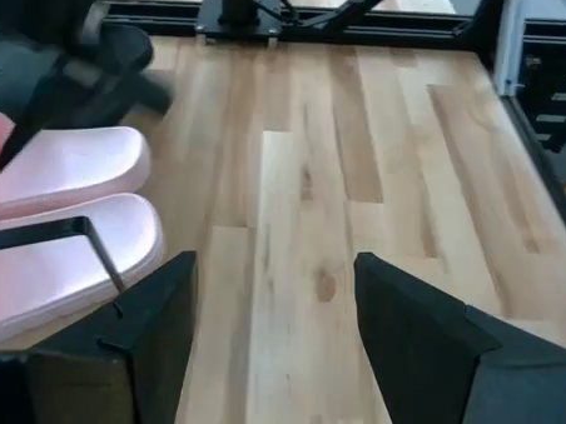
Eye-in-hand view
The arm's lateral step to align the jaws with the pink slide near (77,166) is 16.0 centimetres to the left.
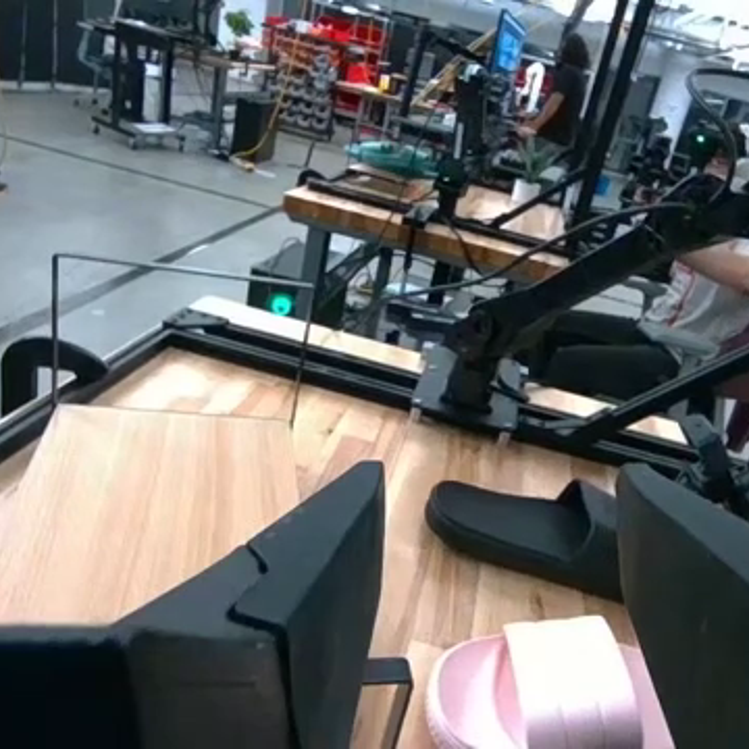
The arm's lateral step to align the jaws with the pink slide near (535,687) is 4.2 centimetres to the right.
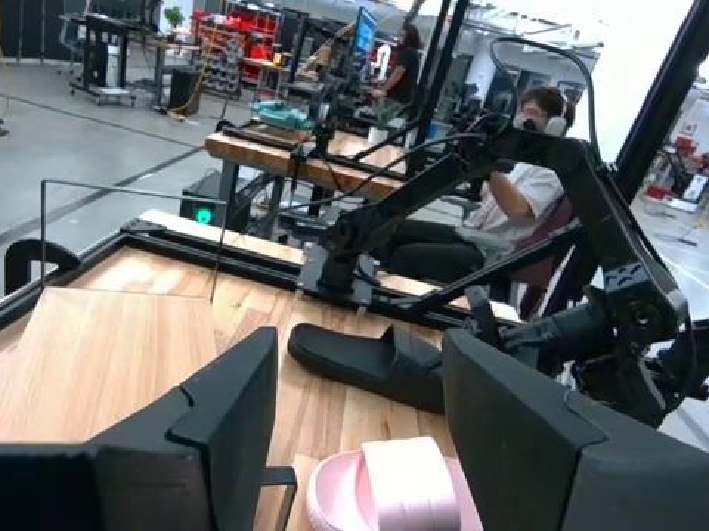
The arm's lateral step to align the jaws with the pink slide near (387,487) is 4.5 centimetres to the right.
